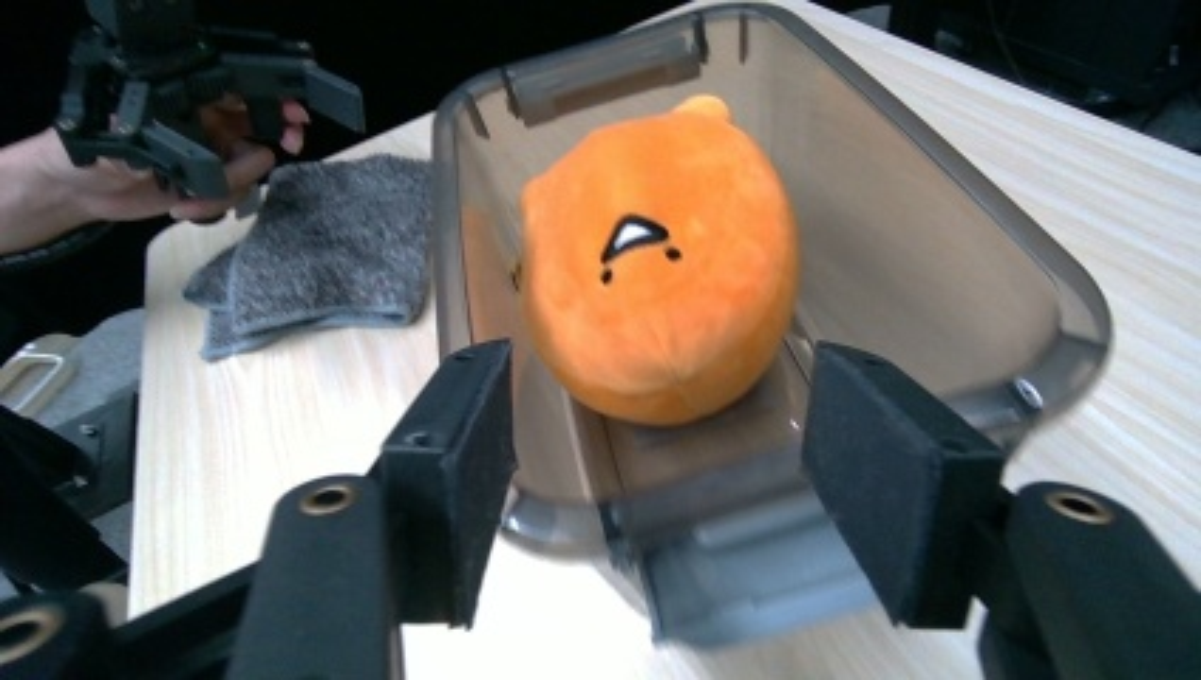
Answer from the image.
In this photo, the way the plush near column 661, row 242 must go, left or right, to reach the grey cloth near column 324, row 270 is left.
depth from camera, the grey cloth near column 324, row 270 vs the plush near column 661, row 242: farther
